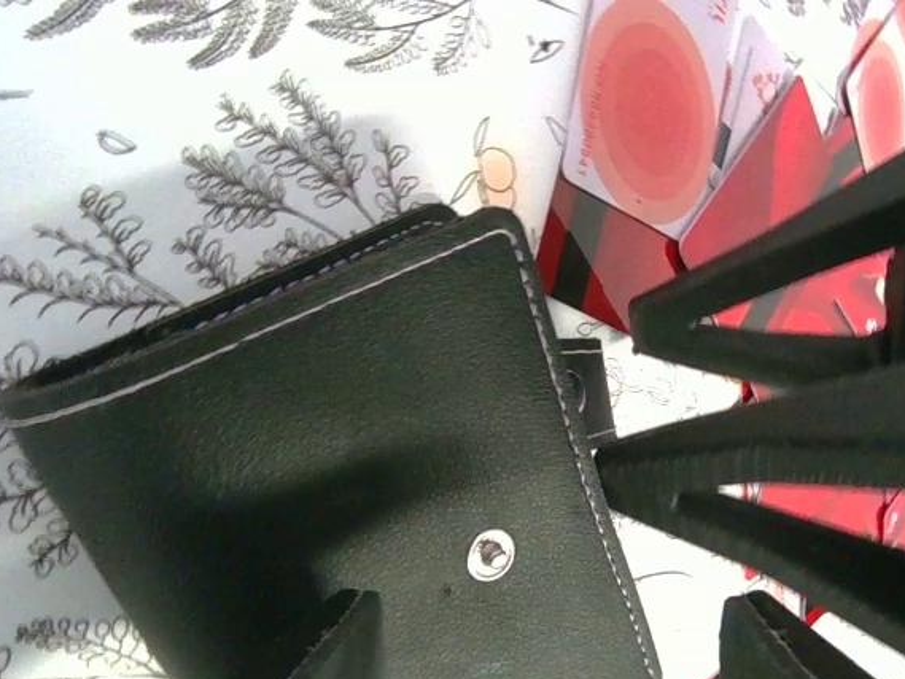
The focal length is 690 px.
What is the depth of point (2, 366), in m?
0.086
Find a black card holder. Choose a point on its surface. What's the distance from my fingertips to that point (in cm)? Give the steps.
Where the fingertips would meet: pixel (557, 628), depth ~ 9.5 cm
Black card holder: pixel (309, 444), depth ~ 9.6 cm
Forward = object depth - fingertip depth = 9.6 - 9.5 = 0.1 cm
Right of the fingertips ~ -3.5 cm
Down from the fingertips ~ -2.5 cm
Total distance = sqrt(forward**2 + right**2 + down**2) = sqrt(0.1**2 + (-3.5)**2 + (-2.5)**2) = 4.3 cm
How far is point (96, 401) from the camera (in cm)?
8.1
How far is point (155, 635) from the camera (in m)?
0.091
